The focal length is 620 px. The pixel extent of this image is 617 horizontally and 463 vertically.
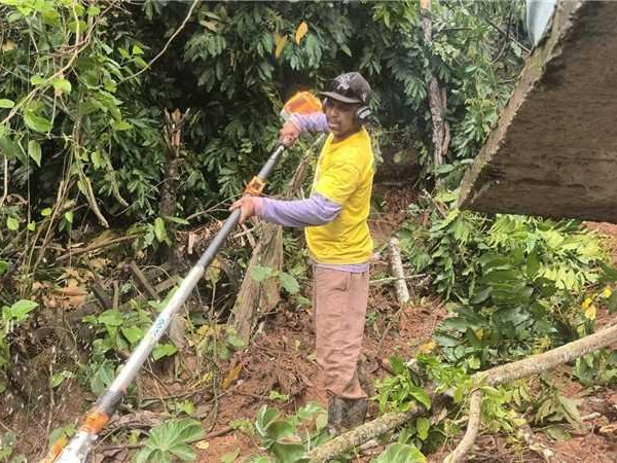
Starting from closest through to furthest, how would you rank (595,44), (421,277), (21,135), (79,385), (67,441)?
(595,44) → (67,441) → (21,135) → (79,385) → (421,277)

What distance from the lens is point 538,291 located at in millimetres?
3145

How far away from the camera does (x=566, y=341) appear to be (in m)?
3.35

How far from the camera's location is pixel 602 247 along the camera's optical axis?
15.5 ft

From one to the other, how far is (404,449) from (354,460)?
87 centimetres

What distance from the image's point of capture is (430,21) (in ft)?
19.1

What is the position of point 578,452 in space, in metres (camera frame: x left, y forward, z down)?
(-1.19, 2.74, 0.98)

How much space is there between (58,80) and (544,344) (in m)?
2.75

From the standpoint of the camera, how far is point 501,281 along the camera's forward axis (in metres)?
3.13

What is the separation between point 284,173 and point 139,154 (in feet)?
3.70

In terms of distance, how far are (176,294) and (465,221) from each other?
2998 millimetres

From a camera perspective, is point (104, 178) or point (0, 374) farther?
point (104, 178)

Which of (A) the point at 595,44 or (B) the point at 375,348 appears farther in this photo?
(B) the point at 375,348

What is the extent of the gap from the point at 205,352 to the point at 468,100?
10.9 ft

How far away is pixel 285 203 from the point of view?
2.67m

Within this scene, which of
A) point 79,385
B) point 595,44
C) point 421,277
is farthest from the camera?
point 421,277

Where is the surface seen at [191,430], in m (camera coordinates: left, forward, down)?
(0.37, 1.98, 0.64)

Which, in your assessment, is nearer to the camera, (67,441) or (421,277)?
(67,441)

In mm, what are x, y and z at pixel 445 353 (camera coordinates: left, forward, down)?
(-760, 3420, 674)

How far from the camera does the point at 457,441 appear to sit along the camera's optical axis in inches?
106

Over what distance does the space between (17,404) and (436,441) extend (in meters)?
2.02

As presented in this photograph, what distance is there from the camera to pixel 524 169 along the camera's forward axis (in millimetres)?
1264

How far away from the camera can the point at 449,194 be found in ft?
17.0
